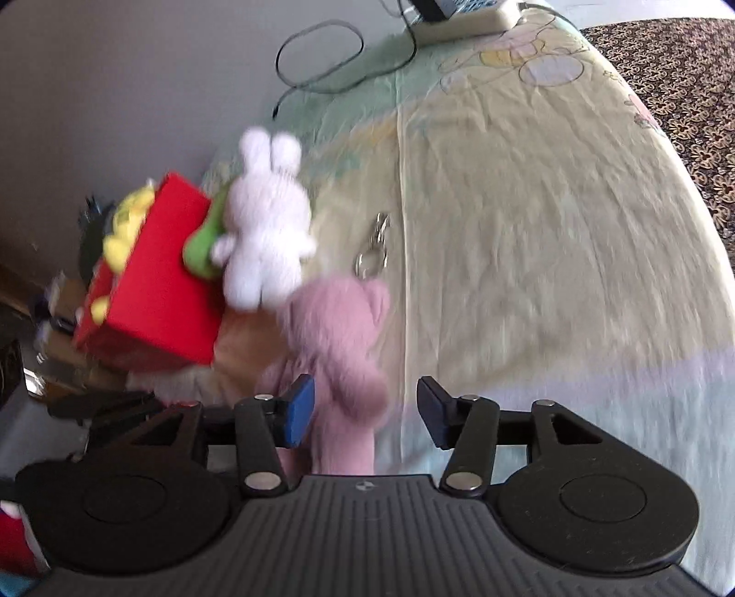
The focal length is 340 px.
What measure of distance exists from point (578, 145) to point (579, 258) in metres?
0.094

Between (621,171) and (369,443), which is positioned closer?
(369,443)

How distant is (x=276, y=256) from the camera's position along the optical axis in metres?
0.274

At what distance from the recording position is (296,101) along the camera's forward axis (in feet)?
1.853

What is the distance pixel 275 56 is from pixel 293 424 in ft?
2.283

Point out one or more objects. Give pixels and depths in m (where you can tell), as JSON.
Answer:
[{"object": "red box", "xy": [155, 280], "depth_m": 0.304}, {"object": "black cable", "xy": [277, 64]}, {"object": "white plush rabbit", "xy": [264, 229], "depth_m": 0.271}, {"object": "pale yellow-green bedsheet", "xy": [528, 220], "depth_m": 0.195}]

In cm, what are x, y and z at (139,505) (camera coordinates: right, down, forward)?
(-4.0, 3.7, 4.1)

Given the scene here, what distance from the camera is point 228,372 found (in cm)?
31.1

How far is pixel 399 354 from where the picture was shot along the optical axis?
211 mm

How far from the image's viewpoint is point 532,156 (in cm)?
21.1

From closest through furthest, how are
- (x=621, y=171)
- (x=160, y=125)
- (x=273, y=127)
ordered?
(x=621, y=171), (x=273, y=127), (x=160, y=125)

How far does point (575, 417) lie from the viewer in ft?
0.243

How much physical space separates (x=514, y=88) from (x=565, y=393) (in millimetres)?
264

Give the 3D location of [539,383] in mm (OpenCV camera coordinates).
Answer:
(87, 45, 152)

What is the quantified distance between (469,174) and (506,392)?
16.3 centimetres

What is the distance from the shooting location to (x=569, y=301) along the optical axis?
0.524 ft

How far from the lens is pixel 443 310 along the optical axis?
206 millimetres

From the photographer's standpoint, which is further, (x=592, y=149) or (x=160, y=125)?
(x=160, y=125)
